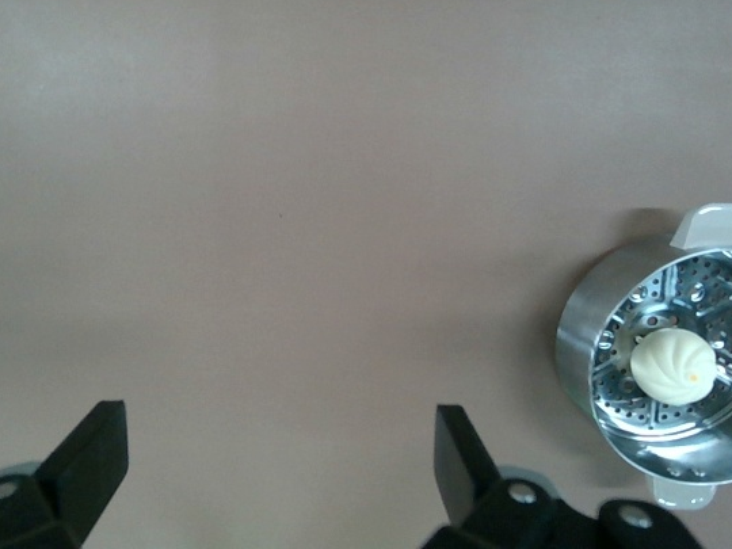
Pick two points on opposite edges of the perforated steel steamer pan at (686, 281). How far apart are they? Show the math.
True size ≈ 26.7 cm
Edge pixels: (654, 237), (654, 494)
Apparent size = 494 - 237 = 257 px
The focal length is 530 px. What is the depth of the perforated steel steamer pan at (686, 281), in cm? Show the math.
Distance = focal length × true size / apparent size = 530 × 26.7 / 257 = 55.1 cm
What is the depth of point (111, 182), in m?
0.546
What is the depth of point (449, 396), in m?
0.583
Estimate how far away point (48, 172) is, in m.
0.545
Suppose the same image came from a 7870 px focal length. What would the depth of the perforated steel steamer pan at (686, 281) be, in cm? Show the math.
Distance = focal length × true size / apparent size = 7870 × 26.7 / 257 = 817.6 cm
